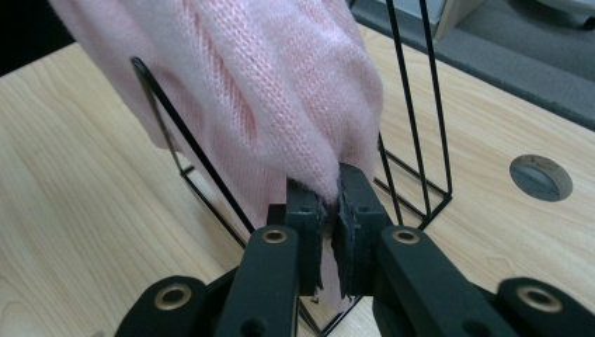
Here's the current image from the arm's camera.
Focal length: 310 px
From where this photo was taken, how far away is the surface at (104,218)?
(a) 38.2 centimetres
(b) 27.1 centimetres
b
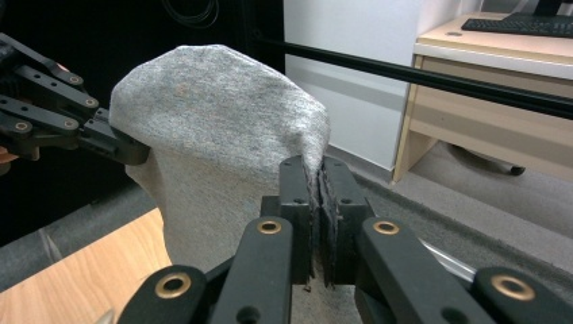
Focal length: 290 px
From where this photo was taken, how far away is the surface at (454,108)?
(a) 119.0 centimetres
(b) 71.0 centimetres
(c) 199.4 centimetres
a
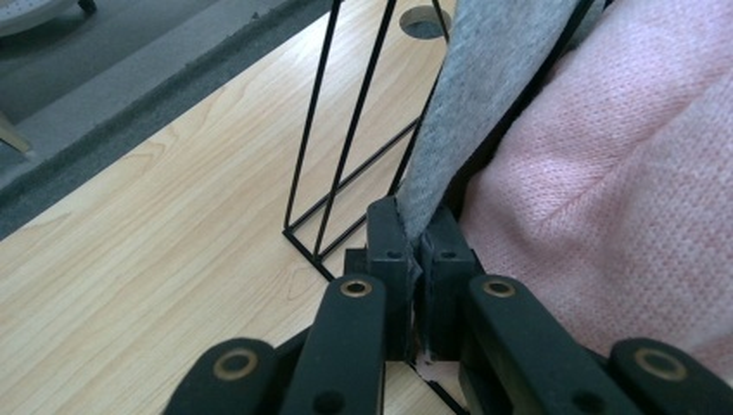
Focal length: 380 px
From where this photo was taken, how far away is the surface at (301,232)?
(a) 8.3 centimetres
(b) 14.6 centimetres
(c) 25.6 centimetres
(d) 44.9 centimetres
c
